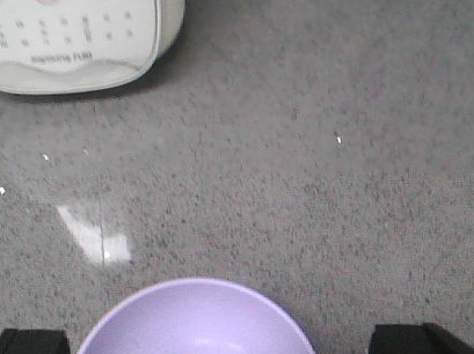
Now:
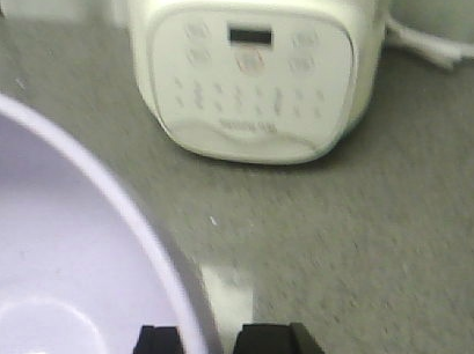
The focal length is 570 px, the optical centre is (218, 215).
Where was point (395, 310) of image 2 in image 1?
[237, 201]
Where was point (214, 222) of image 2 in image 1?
[47, 157]
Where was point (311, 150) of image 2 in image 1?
[133, 70]
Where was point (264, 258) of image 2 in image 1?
[105, 181]
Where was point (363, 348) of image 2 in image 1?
[212, 242]
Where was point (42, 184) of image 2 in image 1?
out of view
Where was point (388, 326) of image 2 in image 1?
[233, 217]
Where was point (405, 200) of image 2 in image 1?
[232, 102]
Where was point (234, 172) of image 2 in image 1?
[62, 106]
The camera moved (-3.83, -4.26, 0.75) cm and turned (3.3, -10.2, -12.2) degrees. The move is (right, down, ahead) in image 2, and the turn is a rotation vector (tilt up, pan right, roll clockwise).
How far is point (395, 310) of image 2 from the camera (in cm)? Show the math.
Same point in image 1: (237, 201)
Lens distortion: small
With the camera's turn undone = (237, 201) rotated by (-3.3, 10.2, 12.2) degrees = (339, 249)
Parallax in y = 249 − 310 = -61 px
Pixels from centre = 249 − 215 = 34 px
Depth = (focal length × move down − pixels from centre × move ahead) / parallax = (570 × (-4.26) − 34 × 0.75) / (-61) = (-2428.2 − 25.5) / (-61) = -2453.7 / (-61) = 40.2 cm
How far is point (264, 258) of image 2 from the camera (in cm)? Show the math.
Same point in image 1: (105, 181)
Lens distortion: small
With the camera's turn undone = (105, 181) rotated by (-3.3, 10.2, 12.2) degrees = (213, 202)
Parallax in y = 202 − 258 = -56 px
Pixels from centre = 202 − 215 = -13 px
Depth = (focal length × move down − pixels from centre × move ahead) / parallax = (570 × (-4.26) − (-13) × 0.75) / (-56) = (-2428.2 − (-9.75)) / (-56) = -2418.45 / (-56) = 43.2 cm
